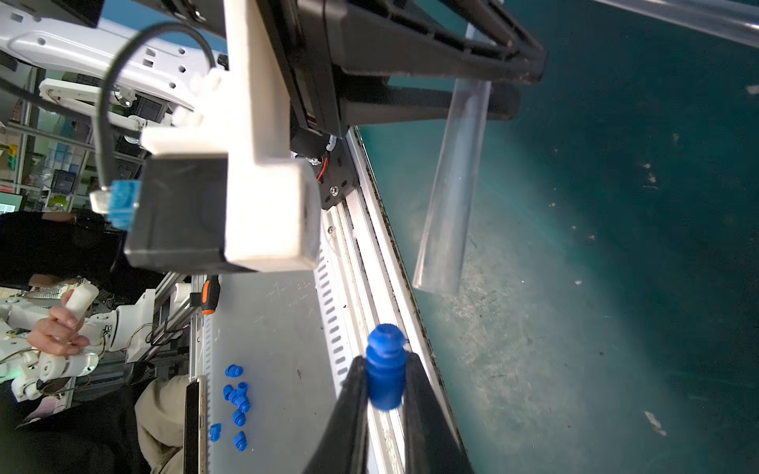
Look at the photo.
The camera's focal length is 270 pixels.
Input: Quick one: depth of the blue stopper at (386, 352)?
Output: 83 millimetres
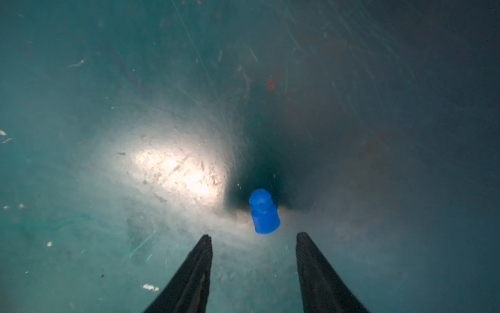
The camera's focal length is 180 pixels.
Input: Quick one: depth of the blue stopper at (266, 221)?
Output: 102 millimetres
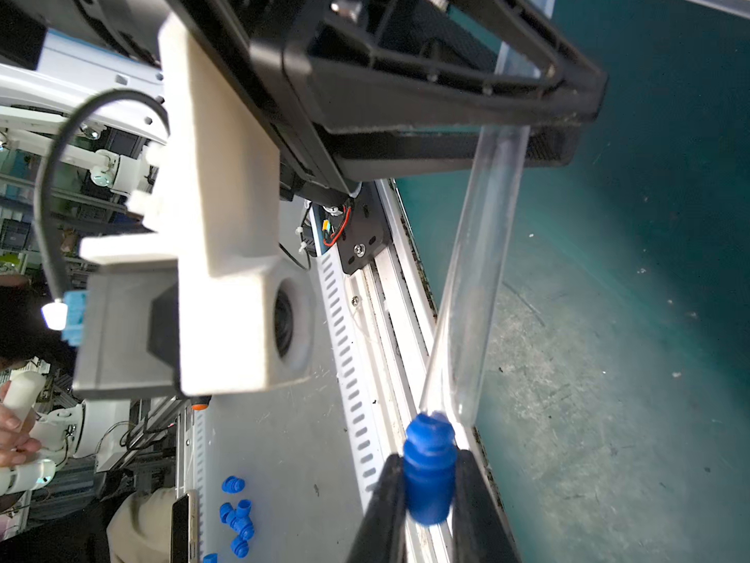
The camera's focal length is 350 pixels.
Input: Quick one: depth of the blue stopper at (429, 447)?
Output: 83 millimetres
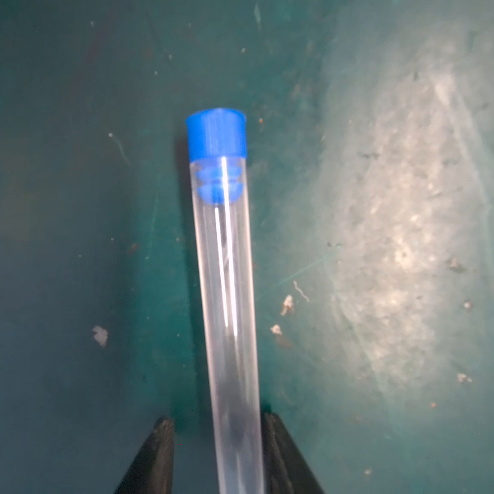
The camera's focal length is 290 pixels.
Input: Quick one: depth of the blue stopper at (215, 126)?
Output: 72 millimetres
